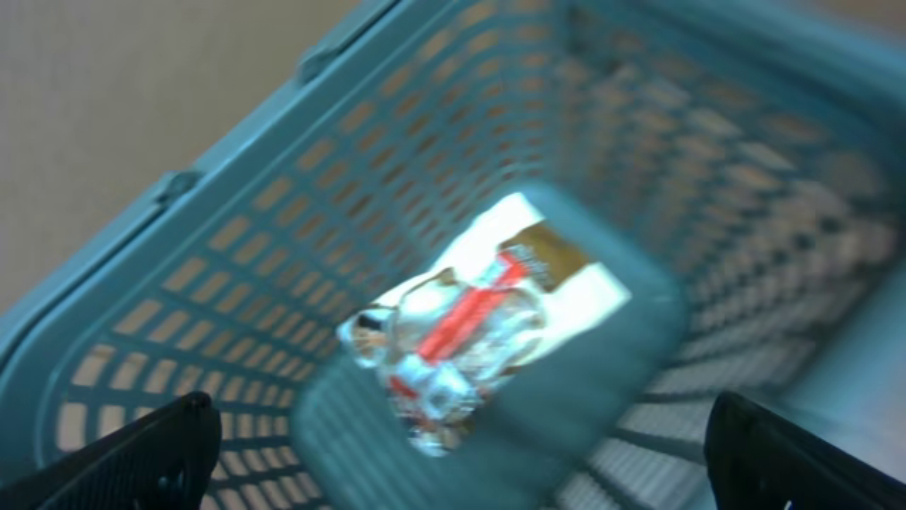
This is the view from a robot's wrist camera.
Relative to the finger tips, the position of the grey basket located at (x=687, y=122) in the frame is higher.
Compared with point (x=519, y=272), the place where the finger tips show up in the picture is lower.
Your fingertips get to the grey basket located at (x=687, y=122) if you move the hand 14.7 cm to the right, 2.1 cm up and 22.6 cm forward.
